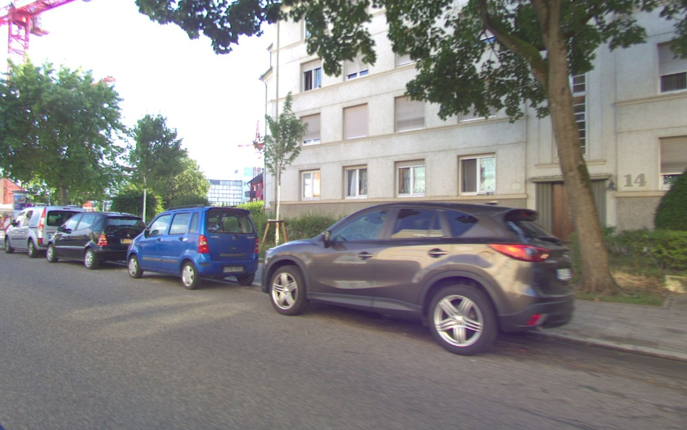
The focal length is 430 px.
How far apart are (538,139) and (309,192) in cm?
1216

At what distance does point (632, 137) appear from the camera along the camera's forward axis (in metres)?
14.7

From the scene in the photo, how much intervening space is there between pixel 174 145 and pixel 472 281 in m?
18.1

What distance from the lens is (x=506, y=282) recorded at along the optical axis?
4.40 m

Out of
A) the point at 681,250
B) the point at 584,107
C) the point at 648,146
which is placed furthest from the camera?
the point at 584,107

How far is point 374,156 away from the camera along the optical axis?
21220mm

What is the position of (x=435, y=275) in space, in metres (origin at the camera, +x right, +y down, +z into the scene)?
(1.01, 0.65, 4.81)

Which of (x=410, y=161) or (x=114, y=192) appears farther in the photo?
(x=114, y=192)

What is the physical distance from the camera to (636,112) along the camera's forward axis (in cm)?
1469

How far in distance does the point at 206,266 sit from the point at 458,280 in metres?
5.34

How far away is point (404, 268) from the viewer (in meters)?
5.14

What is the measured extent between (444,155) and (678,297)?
11543 millimetres

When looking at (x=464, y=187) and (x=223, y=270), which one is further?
(x=464, y=187)

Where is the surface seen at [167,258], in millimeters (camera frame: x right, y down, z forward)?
(-3665, 885, 8913)

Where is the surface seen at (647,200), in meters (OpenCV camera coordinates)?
(9.81, -0.45, 14.37)

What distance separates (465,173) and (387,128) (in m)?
4.34

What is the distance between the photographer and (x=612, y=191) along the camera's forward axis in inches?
593

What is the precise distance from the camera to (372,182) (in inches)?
839

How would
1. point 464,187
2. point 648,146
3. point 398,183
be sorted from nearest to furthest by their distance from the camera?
point 648,146 < point 464,187 < point 398,183

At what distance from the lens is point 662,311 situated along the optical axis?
7.62 m

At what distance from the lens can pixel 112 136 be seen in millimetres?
26508

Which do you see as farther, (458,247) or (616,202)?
(616,202)

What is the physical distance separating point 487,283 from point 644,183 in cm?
1322
